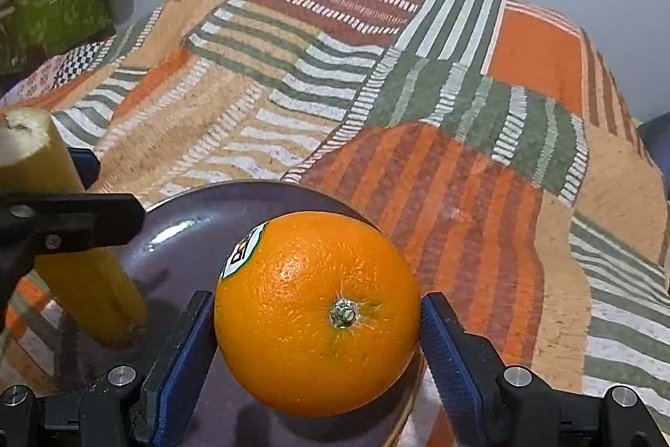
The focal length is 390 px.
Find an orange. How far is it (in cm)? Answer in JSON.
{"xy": [315, 294], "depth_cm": 9.5}
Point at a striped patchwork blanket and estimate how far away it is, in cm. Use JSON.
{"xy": [458, 113], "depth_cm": 29.5}
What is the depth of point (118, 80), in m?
0.395
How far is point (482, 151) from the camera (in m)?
0.285
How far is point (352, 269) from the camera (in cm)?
9.9
